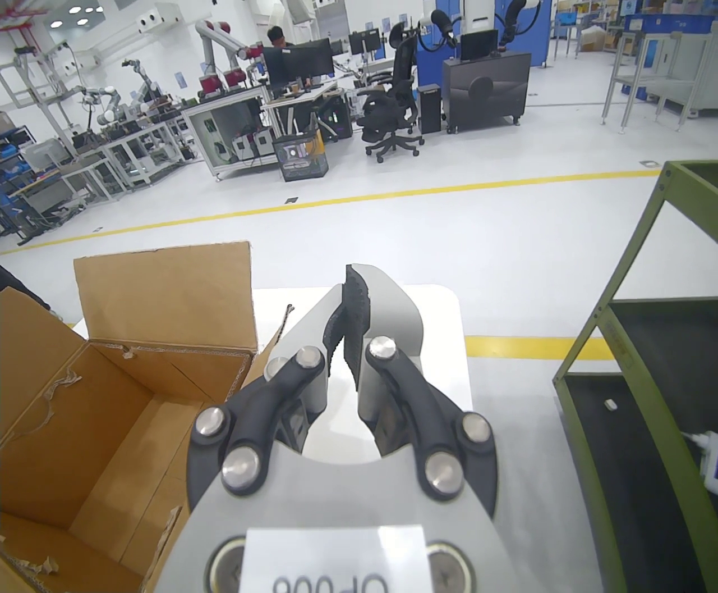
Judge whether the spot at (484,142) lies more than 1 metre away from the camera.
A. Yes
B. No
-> A. Yes
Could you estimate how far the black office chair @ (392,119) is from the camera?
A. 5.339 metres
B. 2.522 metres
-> B. 2.522 metres
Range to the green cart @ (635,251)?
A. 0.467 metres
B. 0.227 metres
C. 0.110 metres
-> A. 0.467 metres
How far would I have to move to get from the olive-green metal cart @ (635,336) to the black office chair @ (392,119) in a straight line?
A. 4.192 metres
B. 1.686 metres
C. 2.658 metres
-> C. 2.658 metres
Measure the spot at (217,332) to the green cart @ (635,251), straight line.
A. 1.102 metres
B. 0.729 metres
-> B. 0.729 metres
